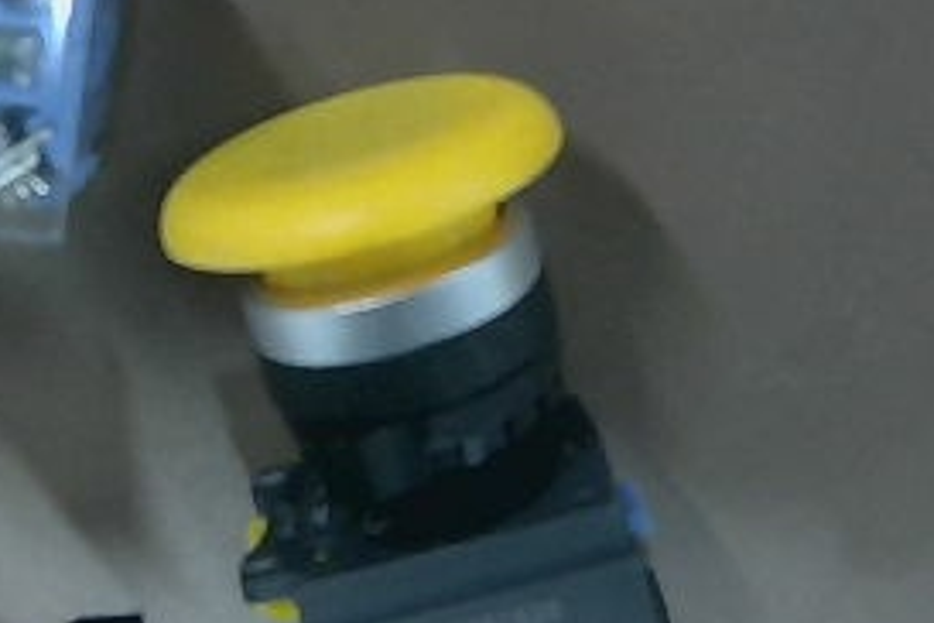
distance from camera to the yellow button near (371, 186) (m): 0.139
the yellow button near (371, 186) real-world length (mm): 38
